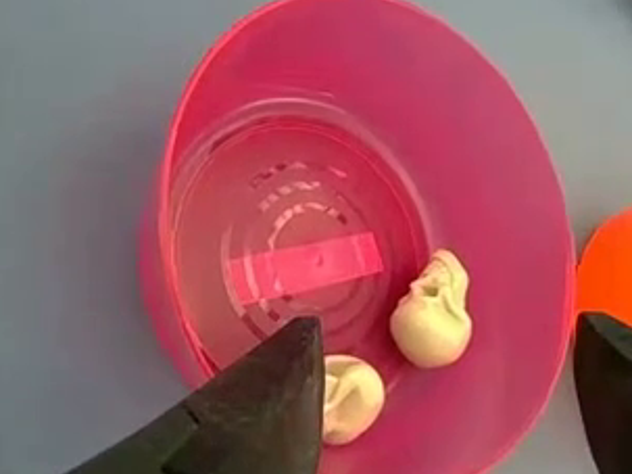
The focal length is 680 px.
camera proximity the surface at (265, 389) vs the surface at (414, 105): the surface at (265, 389)
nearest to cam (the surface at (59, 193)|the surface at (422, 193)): the surface at (59, 193)
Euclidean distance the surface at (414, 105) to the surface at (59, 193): 0.100 metres
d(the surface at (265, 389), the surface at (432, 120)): 0.140 metres
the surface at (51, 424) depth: 0.151 metres
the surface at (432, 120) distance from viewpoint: 0.202 metres
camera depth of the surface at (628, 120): 0.300 metres
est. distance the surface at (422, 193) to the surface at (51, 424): 0.123 metres
